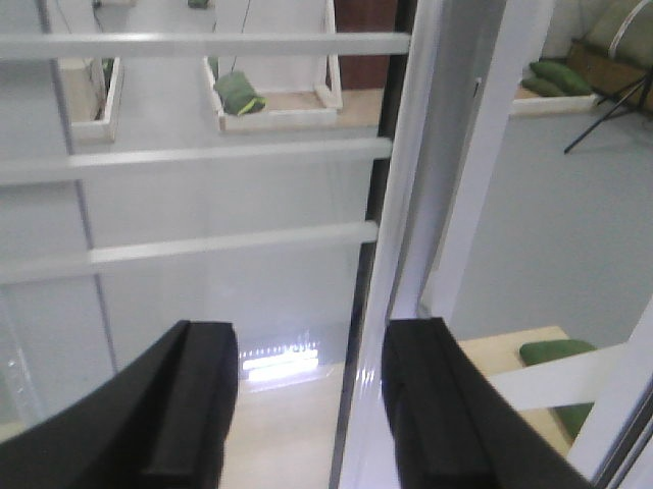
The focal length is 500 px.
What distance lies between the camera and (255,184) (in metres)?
0.330

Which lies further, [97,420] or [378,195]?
[378,195]

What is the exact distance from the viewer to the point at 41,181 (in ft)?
0.998

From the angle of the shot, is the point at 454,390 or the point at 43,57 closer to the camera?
the point at 454,390

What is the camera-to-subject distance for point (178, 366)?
9.7 centimetres

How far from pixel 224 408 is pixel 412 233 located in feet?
1.045

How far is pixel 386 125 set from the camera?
0.360 m

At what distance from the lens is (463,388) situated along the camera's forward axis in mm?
90

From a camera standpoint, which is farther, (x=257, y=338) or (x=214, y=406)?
(x=257, y=338)

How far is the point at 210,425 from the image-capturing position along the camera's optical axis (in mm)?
85

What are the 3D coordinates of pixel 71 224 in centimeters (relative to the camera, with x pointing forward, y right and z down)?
(34.6, -16.5, 0.2)

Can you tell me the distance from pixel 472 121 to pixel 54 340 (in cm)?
33.7

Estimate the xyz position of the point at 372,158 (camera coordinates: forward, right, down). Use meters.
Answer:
(0.356, 0.040, -0.044)

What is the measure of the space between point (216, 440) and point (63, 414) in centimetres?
2.6

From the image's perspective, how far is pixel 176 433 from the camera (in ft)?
0.267

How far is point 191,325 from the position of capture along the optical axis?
0.363ft

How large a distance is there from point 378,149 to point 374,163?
10 mm

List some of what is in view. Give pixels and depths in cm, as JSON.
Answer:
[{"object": "bars", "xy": [194, 153], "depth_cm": 32.8}, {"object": "stile", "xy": [390, 255], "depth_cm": 41.2}]
